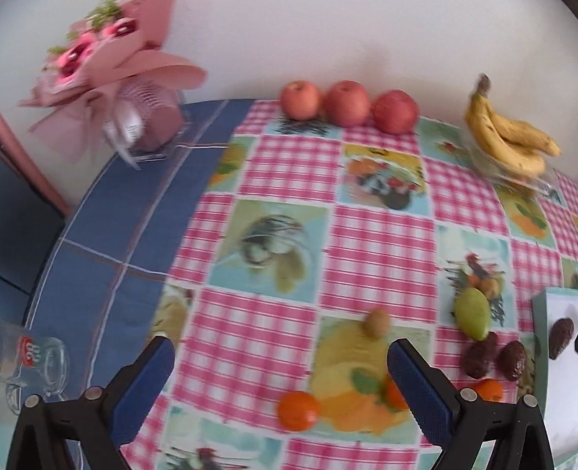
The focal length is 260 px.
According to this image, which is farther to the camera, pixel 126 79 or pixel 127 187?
pixel 127 187

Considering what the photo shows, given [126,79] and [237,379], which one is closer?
[237,379]

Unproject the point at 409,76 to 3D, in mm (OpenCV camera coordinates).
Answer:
(210, -283, 353)

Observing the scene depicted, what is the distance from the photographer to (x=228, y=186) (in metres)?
0.331

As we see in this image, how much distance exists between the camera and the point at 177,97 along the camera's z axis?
0.351 meters

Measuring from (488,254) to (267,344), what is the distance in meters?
0.278

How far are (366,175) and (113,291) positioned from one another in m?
0.357

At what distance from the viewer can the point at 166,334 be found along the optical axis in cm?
23.2

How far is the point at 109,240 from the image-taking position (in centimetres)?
30.9

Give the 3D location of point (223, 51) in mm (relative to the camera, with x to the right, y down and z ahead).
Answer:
(-119, -356, 388)

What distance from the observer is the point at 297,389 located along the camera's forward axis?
0.197 m

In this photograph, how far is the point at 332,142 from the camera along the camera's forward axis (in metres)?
0.359

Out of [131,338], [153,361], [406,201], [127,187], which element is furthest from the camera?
[127,187]

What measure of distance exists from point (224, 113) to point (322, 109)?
0.188 meters

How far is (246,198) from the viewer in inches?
12.43

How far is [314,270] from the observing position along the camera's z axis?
258 millimetres

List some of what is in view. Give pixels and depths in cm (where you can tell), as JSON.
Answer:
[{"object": "small brown fruit", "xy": [377, 322], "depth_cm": 20.6}, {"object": "orange", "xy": [299, 404], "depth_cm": 16.8}, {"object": "pink bouquet", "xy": [107, 69]}, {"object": "glass mug", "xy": [27, 357]}, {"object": "green fruit", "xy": [472, 314], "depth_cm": 18.6}]

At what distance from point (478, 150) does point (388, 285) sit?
0.819 feet
